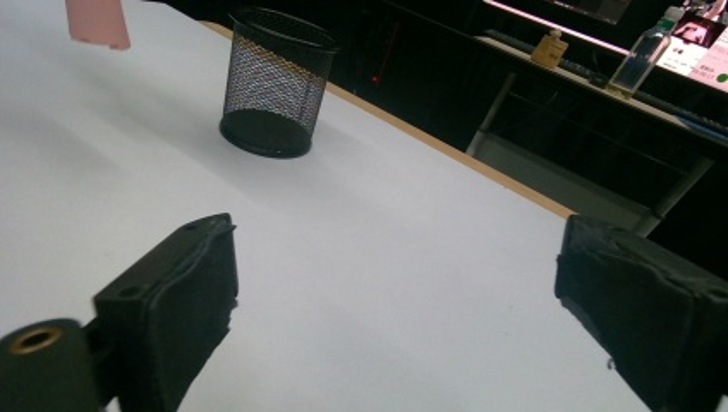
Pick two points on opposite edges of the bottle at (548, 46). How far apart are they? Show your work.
Actual span ~ 8.4 cm
Edges: (539, 41), (562, 56)
Span in the image = sqrt((562 - 539)**2 + (56 - 41)**2) = 27 px
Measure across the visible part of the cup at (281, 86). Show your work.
Actual span ~ 7.5 cm
Edges: (229, 72), (322, 97)
Span in the image = sqrt((322 - 229)**2 + (97 - 72)**2) = 96 px
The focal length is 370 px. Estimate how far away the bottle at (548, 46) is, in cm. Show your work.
Distance = focal length * actual span / span in the image = 370 * 8.4 / 27 = 115.1 cm
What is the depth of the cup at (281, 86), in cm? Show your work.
Distance = focal length * actual span / span in the image = 370 * 7.5 / 96 = 28.9 cm
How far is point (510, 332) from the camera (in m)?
0.236
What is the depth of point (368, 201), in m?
0.309
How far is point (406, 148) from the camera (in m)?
0.431
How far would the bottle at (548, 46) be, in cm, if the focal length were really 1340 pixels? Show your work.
Distance = focal length * actual span / span in the image = 1340 * 8.4 / 27 = 416.9 cm
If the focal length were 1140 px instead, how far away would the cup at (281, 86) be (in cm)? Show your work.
Distance = focal length * actual span / span in the image = 1140 * 7.5 / 96 = 89.1 cm
